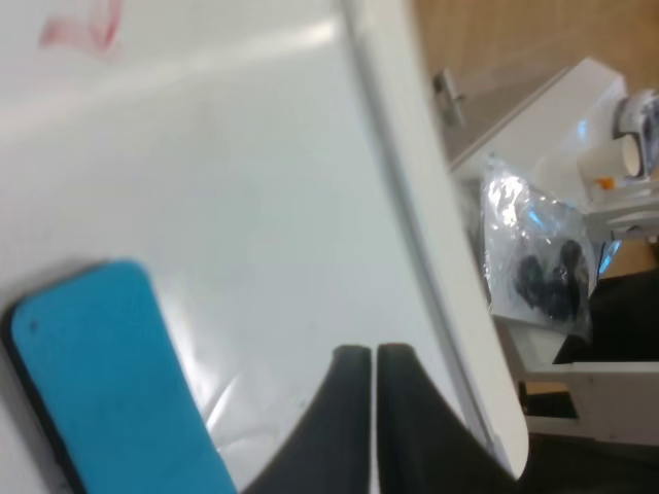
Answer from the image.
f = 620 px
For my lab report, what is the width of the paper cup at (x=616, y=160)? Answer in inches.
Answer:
2
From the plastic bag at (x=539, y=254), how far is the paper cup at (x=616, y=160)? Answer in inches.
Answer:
10
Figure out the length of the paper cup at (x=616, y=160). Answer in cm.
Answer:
10
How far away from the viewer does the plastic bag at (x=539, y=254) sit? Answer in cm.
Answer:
82
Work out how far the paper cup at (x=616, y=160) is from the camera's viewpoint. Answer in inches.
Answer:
38
